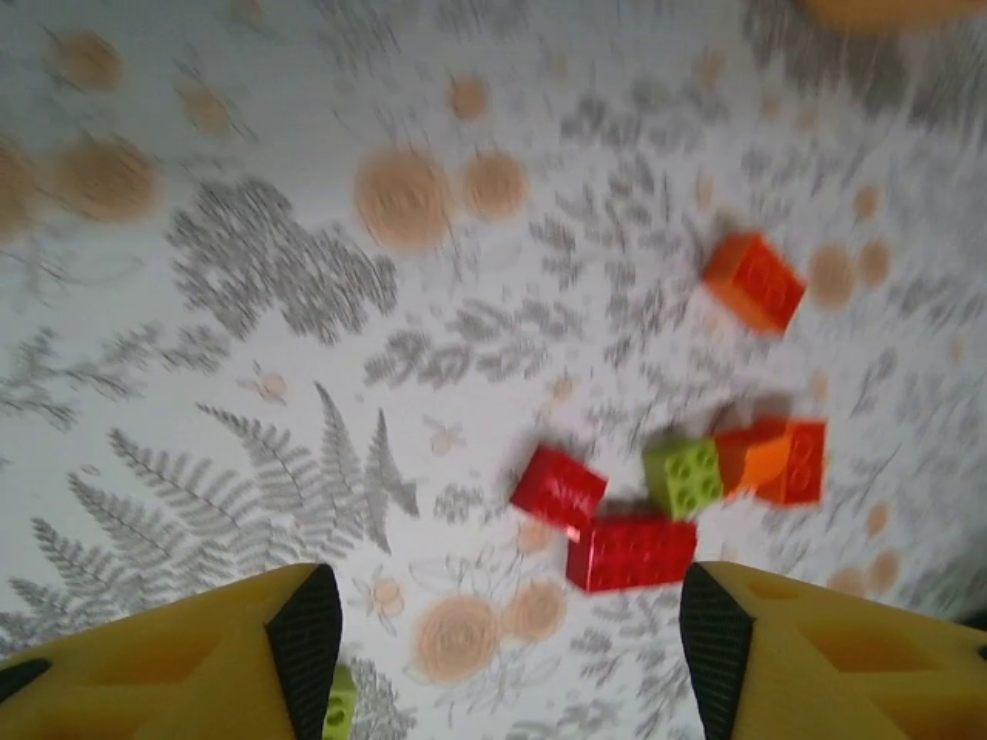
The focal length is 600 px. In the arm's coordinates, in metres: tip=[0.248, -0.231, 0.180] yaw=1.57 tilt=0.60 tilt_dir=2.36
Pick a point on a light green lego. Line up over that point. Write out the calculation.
Light green lego: at (341, 709)
Where the gripper would land: (330, 446)
Gap right in the picture ≈ -0.001 m
Gap up in the picture ≈ -0.100 m
Picture right, in the arm's axes = (cos(yaw), sin(yaw)) = (cos(1.57), sin(1.57)) = (0.001, 1.000)
Picture up, in the arm's axes = (-sin(yaw), cos(yaw)) = (-1.000, 0.001)
Move = gap right * picture right + gap up * picture up = -0.001 * (0.001, 1.000) + (-0.100) * (-1.000, 0.001) = (0.100, -0.001) m
Target = tip + move = (0.248, -0.231) + (0.100, -0.001) = (0.348, -0.232) m
Distance to move = sqrt(0.100^2 + (-0.001)^2) = 0.100 m
Lined up before moving (within 0.02 m)? 0.100 >= 0.02, so no
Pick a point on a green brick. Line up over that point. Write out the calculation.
Green brick: at (683, 478)
Where the gripper would land: (330, 446)
Gap right in the picture ≈ 0.165 m
Gap up in the picture ≈ -0.027 m
Picture right, in the arm's axes = (cos(yaw), sin(yaw)) = (cos(1.57), sin(1.57)) = (0.001, 1.000)
Picture up, in the arm's axes = (-sin(yaw), cos(yaw)) = (-1.000, 0.001)
Move = gap right * picture right + gap up * picture up = 0.165 * (0.001, 1.000) + (-0.027) * (-1.000, 0.001) = (0.027, 0.165) m
Target = tip + move = (0.248, -0.231) + (0.027, 0.165) = (0.275, -0.066) m
Distance to move = sqrt(0.027^2 + 0.165^2) = 0.167 m
Lined up before moving (within 0.02 m)? 0.167 >= 0.02, so no
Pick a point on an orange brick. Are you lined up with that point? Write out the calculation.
Orange brick: at (751, 281)
Where the gripper would land: (330, 446)
Gap right in the picture ≈ 0.208 m
Gap up in the picture ≈ 0.070 m
Picture right, in the arm's axes = (cos(yaw), sin(yaw)) = (cos(1.57), sin(1.57)) = (0.001, 1.000)
Picture up, in the arm's axes = (-sin(yaw), cos(yaw)) = (-1.000, 0.001)
Move = gap right * picture right + gap up * picture up = 0.208 * (0.001, 1.000) + 0.070 * (-1.000, 0.001) = (-0.070, 0.208) m
Target = tip + move = (0.248, -0.231) + (-0.070, 0.208) = (0.178, -0.023) m
Distance to move = sqrt((-0.070)^2 + 0.208^2) = 0.219 m
Lined up (within 0.02 m)? 0.219 >= 0.02, so no
